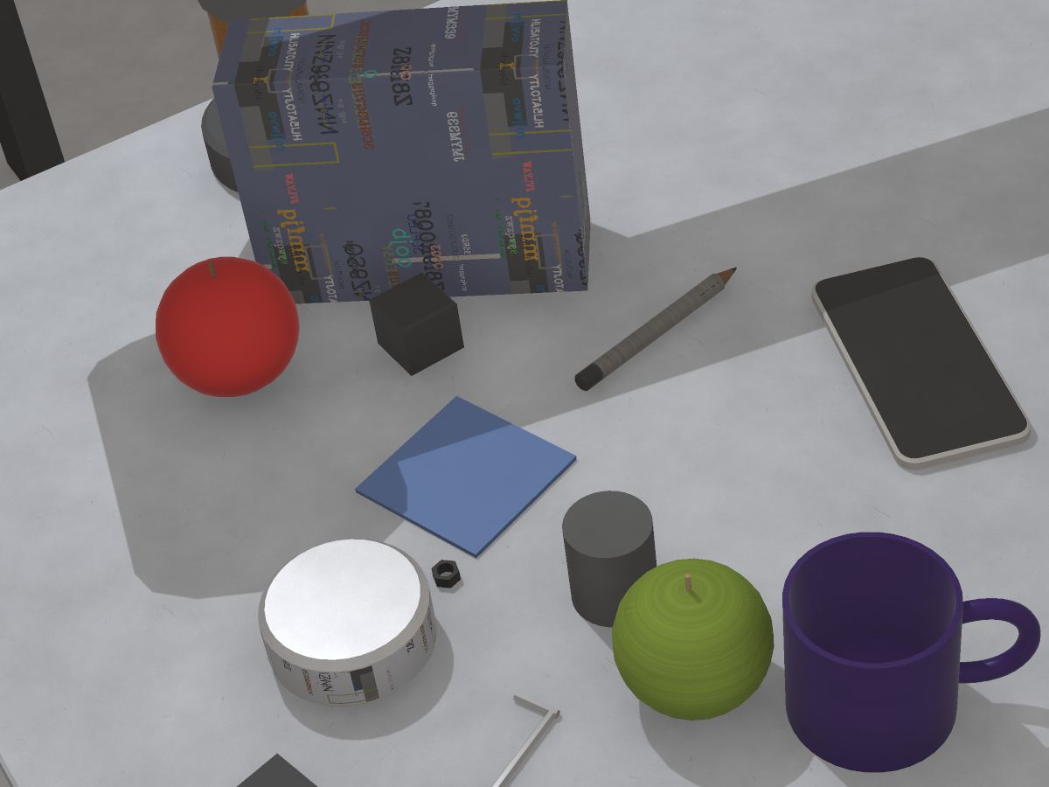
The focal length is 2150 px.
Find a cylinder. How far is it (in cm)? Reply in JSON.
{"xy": [607, 551], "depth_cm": 103.3}
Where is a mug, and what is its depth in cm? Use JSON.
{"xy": [883, 623], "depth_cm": 103.1}
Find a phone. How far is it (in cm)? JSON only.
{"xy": [920, 364], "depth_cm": 116.5}
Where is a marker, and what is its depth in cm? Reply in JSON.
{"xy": [652, 330], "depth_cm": 120.5}
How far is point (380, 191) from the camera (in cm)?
120.4
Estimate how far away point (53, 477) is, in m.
1.184
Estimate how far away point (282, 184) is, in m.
1.204
